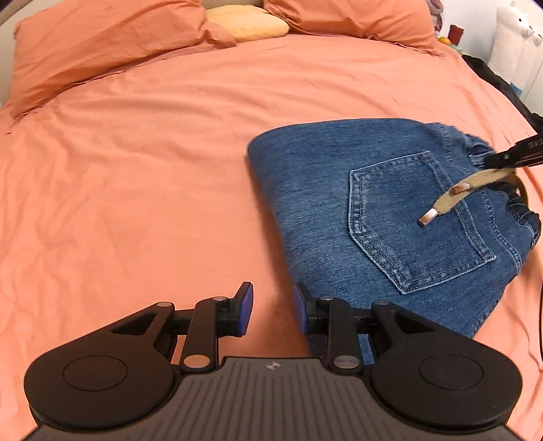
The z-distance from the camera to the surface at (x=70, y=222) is 233 millimetres.
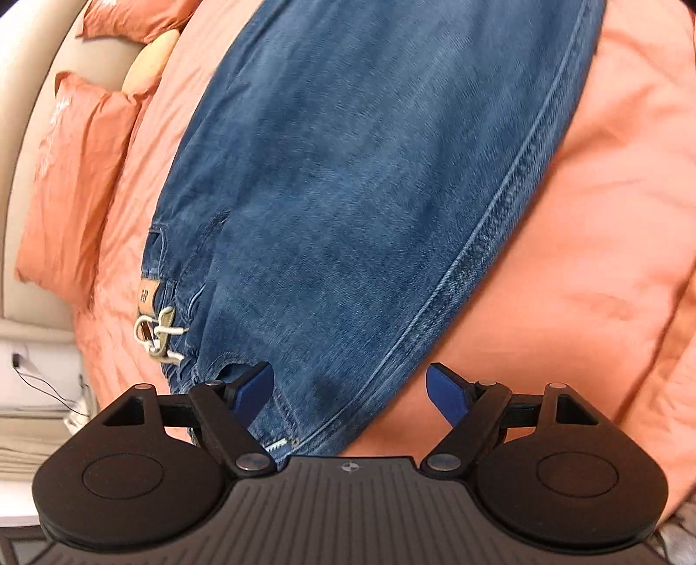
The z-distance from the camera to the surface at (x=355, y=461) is 63 millimetres.
